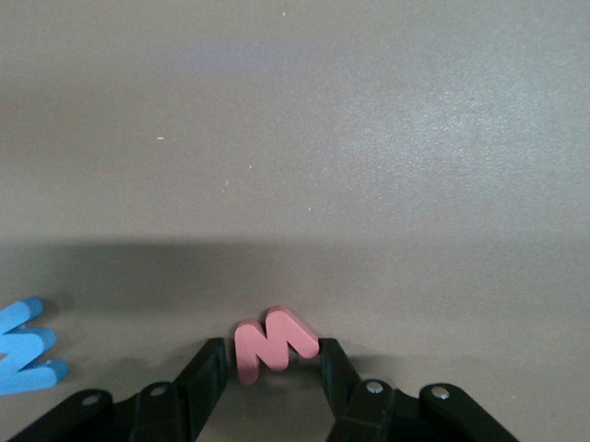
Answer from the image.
Q: Guess how far point (20, 289) is from the lens.
(A) 91 mm
(B) 156 mm
(C) 459 mm
(D) 268 mm
A: B
Q: I'd like to know the distance between point (311, 233) and point (354, 181).
(A) 48 mm
(B) 28 mm
A: B
Q: I want to know how far point (234, 191) is from the camera.
(A) 151 mm
(B) 93 mm
(C) 396 mm
(D) 244 mm
A: A
Q: depth check: point (182, 428) vs point (572, 250), which is farther
(A) point (182, 428)
(B) point (572, 250)
A: B
Q: Need depth of point (354, 181) from the camera.
(A) 1183 mm
(B) 149 mm
(C) 593 mm
(D) 298 mm
A: B
Q: What's the distance to point (311, 233) from the camera position?
(A) 24 mm
(B) 82 mm
(C) 44 mm
(D) 151 mm
A: D
